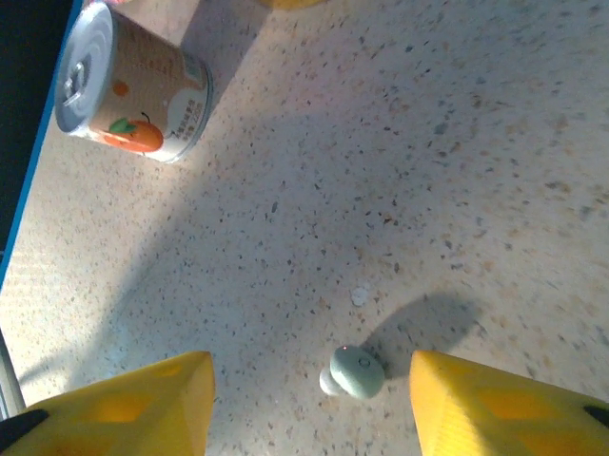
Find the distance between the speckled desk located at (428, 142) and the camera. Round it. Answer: 0.14 metres
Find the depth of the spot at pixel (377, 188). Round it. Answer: 0.15 metres
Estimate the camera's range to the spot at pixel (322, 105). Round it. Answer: 0.18 metres
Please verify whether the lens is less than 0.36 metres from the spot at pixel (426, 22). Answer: yes
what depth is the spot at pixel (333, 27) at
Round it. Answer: 0.18 metres
